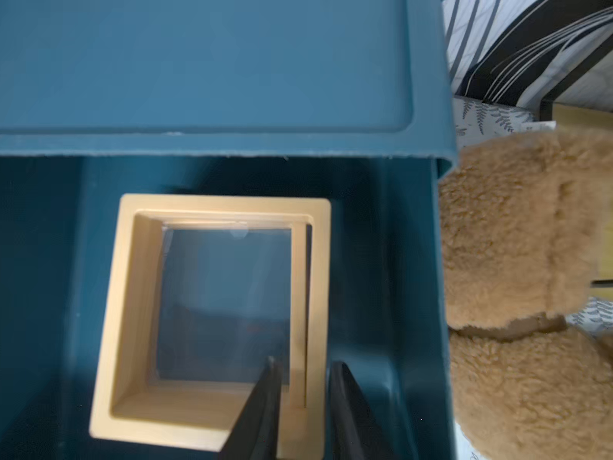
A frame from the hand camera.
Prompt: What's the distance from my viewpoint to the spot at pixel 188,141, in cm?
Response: 7.7 centimetres

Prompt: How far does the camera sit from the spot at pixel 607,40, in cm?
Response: 23.5 centimetres

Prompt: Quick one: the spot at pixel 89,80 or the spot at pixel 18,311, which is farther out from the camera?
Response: The spot at pixel 18,311

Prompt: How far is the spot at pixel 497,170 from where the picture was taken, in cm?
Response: 16.8 centimetres

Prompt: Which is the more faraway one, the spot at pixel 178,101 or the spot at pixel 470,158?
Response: The spot at pixel 470,158

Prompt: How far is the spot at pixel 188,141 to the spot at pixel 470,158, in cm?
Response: 18.5 centimetres

